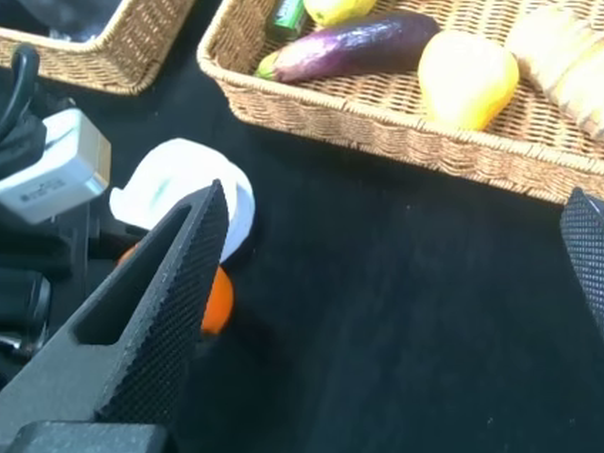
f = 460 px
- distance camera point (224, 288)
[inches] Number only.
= 12.5
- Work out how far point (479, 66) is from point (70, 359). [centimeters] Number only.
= 31.5
